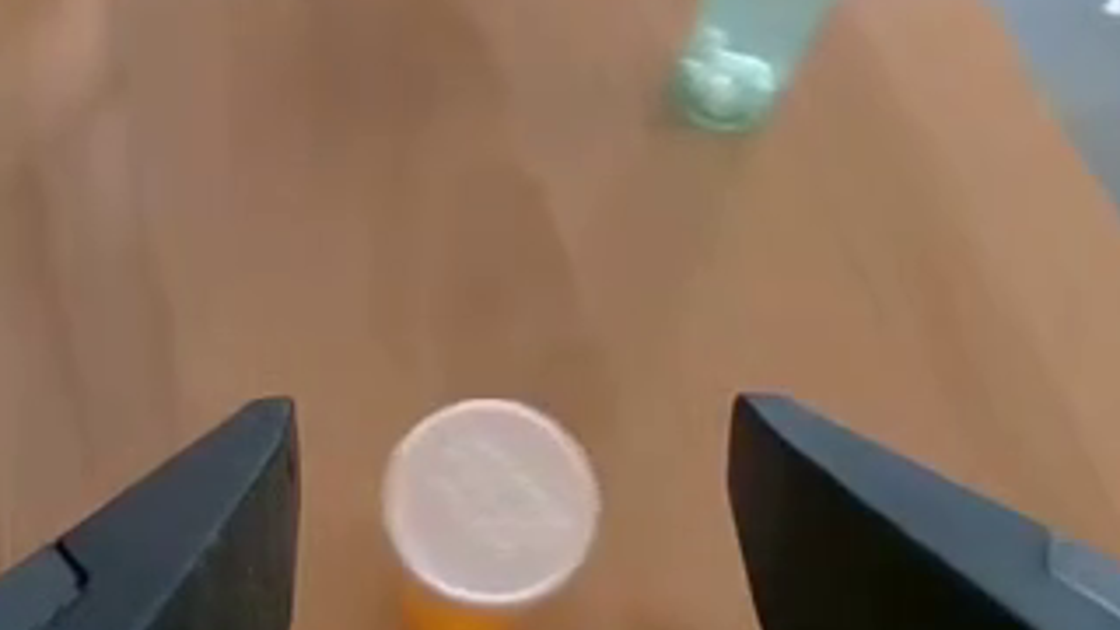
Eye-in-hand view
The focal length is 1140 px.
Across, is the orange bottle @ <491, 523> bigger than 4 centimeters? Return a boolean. False
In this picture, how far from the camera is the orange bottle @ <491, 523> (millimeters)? About 142 millimeters.
